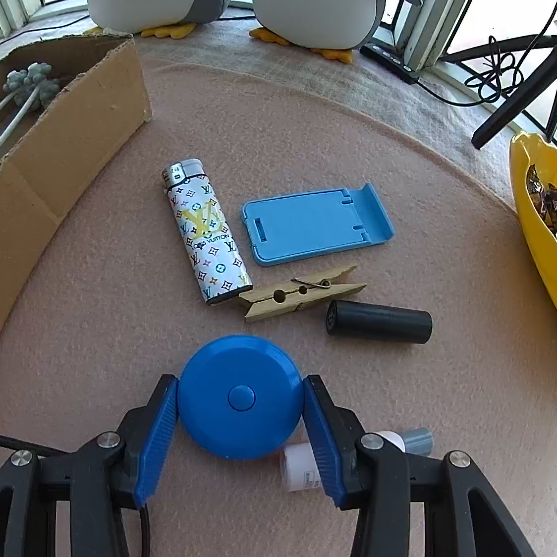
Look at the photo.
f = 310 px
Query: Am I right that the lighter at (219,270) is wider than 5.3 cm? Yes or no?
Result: No
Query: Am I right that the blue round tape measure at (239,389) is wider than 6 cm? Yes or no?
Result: No
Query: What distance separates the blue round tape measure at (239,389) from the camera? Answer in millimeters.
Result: Around 109 mm
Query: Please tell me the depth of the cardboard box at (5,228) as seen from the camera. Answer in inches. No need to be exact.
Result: Around 4 in
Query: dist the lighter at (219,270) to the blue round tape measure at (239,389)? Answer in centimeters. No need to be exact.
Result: Around 5 cm
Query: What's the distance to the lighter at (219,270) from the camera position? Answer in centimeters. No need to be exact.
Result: Around 14 cm
